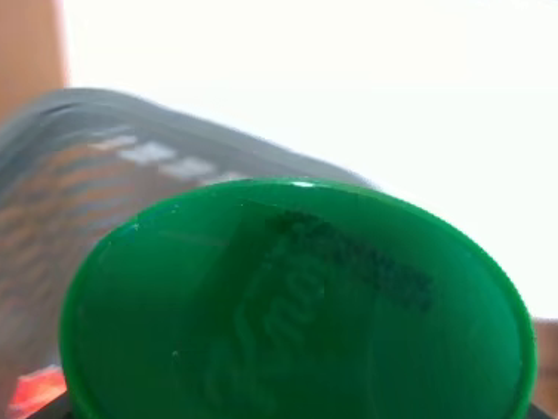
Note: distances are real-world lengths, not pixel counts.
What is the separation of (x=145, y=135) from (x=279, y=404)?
13.12 inches

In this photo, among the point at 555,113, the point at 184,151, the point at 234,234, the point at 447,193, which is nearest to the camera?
the point at 234,234

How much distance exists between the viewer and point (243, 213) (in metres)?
0.091

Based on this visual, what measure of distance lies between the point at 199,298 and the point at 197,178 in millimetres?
306

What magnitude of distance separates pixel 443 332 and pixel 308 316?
0.070ft

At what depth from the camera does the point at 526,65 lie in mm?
477

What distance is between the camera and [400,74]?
52.5 centimetres

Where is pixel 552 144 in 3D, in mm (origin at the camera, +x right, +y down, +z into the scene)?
(295, -70, 517)

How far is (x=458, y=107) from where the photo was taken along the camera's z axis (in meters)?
0.527

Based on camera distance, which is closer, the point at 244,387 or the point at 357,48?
the point at 244,387

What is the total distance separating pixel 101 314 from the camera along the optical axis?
0.075m

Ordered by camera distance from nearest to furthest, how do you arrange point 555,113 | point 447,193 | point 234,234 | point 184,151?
point 234,234 < point 184,151 < point 555,113 < point 447,193

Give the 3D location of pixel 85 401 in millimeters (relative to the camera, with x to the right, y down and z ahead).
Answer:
(-26, 26, 64)

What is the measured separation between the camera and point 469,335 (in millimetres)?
75

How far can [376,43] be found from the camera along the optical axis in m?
0.514

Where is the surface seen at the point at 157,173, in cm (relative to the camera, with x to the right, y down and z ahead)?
(-9.8, -2.8, 39.0)

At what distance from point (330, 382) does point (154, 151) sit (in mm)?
334

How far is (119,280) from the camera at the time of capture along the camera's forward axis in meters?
0.080

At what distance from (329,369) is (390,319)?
0.014 m

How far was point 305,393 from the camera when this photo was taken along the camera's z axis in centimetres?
6.6

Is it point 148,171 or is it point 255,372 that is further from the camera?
point 148,171
